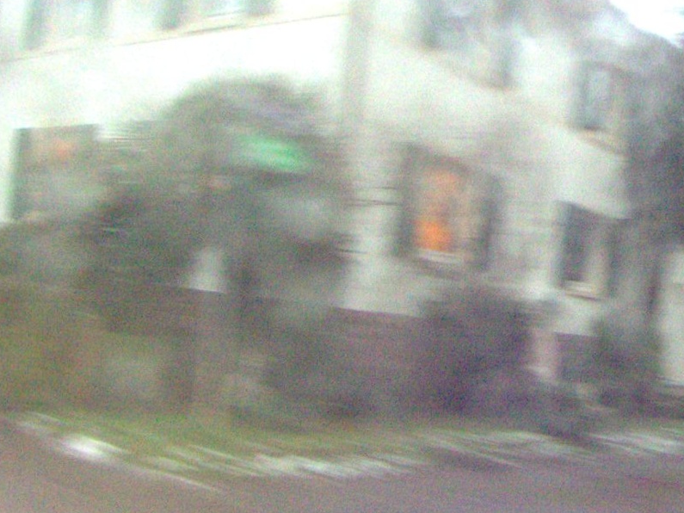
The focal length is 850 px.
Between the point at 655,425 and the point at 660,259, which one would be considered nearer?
the point at 655,425

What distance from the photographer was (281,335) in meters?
9.30

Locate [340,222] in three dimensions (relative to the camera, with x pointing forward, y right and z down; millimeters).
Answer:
(9623, 12, -355)

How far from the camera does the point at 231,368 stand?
385 inches

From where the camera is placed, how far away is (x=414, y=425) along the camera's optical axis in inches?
386

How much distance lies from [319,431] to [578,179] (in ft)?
29.6

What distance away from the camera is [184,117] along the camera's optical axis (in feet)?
34.9

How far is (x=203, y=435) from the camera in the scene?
718 centimetres

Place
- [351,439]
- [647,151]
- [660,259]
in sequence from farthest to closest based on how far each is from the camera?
1. [660,259]
2. [351,439]
3. [647,151]

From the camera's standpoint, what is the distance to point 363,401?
33.4 feet

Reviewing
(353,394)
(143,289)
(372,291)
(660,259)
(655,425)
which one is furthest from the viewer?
(660,259)

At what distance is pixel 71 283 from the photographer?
9.56m

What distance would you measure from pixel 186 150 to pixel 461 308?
398 cm

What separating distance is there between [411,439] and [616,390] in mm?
7933

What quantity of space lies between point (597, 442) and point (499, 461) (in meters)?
2.65

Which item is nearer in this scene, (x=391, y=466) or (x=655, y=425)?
(x=391, y=466)

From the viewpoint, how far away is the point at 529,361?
580 inches

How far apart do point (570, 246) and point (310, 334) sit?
756 cm

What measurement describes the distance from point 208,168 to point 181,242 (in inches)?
44.7

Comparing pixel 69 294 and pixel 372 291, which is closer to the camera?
pixel 69 294

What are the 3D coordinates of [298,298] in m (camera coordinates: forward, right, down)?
(9.65, -0.45, 0.45)

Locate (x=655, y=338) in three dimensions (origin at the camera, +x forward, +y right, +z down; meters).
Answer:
(15.87, 6.11, 1.51)

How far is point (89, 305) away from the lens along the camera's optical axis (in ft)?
32.6
